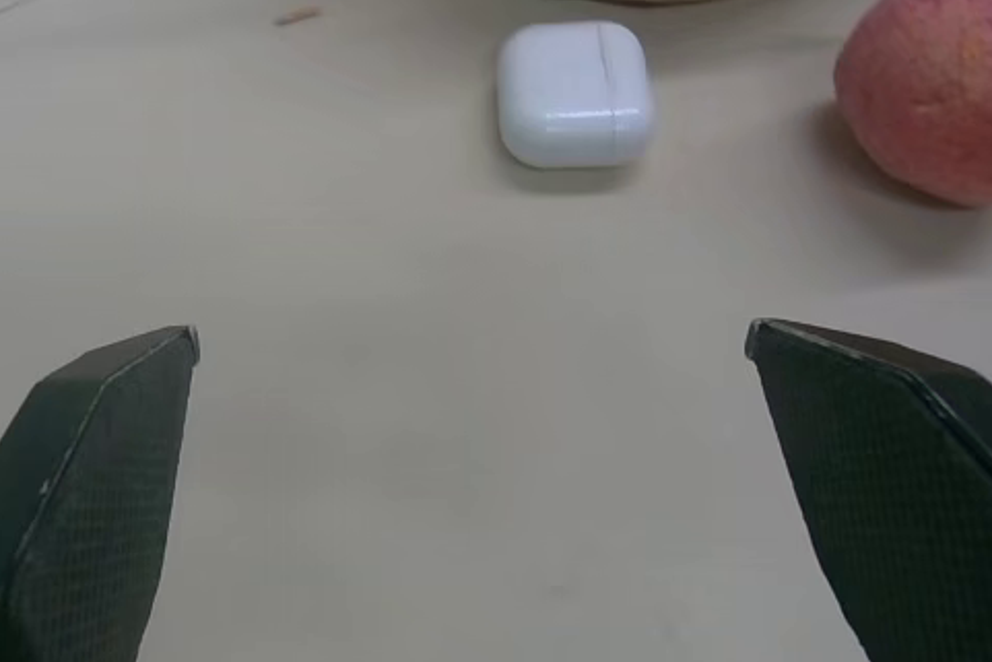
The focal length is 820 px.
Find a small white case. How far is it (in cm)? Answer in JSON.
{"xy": [572, 81], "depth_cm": 23.0}
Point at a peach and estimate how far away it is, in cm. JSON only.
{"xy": [939, 73], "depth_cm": 19.4}
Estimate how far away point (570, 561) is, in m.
0.153
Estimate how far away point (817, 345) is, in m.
0.088
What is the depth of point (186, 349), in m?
0.098
